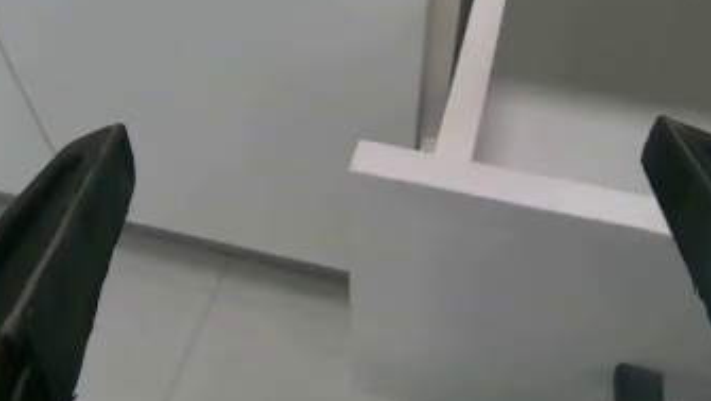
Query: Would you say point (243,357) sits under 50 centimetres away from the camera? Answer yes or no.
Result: no
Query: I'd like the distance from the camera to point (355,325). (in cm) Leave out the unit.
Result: 35.1
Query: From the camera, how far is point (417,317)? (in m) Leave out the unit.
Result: 0.329
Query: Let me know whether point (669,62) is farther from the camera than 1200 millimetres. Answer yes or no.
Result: no
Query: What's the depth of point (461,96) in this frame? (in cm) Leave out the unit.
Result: 34.0
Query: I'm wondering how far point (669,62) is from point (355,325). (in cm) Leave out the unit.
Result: 35.2
